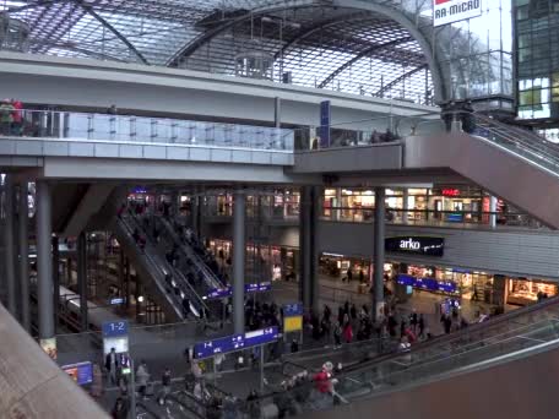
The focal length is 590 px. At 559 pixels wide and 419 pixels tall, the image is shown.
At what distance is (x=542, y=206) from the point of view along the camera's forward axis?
1162 cm

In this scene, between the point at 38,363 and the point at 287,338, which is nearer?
the point at 38,363

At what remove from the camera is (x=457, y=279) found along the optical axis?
32.6 metres

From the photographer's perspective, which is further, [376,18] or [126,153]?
[376,18]

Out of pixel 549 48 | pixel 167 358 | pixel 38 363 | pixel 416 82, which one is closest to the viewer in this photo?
pixel 38 363

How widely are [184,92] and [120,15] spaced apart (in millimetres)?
25193

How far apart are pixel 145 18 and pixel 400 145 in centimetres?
3863

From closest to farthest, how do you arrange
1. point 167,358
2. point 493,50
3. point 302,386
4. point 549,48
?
point 302,386 → point 167,358 → point 493,50 → point 549,48

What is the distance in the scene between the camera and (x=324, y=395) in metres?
11.6

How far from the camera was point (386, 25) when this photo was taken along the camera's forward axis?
5276cm

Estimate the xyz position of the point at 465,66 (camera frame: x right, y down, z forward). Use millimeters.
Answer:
(10115, -7782, 31891)

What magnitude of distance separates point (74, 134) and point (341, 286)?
25432 millimetres

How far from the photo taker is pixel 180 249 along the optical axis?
89.4 ft

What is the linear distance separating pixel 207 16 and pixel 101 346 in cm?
3487

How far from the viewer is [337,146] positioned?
18334 millimetres

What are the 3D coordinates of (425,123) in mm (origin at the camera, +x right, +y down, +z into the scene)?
(3733, -2202, 14971)

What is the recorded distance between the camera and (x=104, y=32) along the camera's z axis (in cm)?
5106

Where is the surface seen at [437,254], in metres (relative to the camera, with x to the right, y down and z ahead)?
(7.86, 2.23, 29.28)

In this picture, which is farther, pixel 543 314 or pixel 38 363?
pixel 543 314

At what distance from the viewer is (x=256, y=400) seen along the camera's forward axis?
12.8 metres

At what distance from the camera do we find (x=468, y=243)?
28.1 m

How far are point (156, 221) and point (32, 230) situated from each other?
26.7ft

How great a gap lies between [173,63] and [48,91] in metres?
38.9
